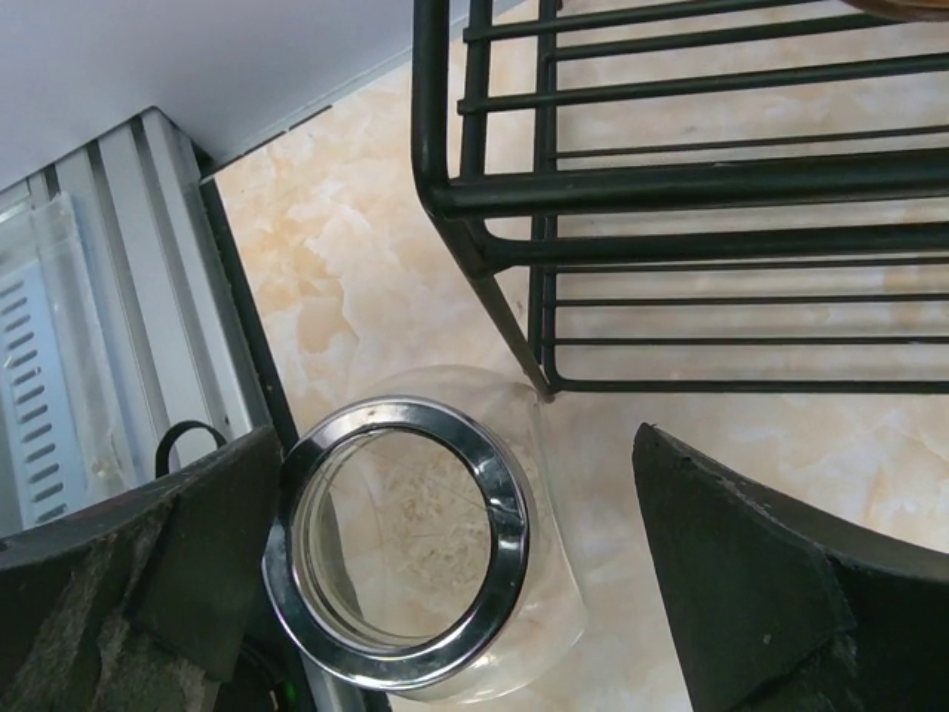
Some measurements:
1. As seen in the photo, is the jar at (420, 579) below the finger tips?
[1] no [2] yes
2
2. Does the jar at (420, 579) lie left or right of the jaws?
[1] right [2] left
2
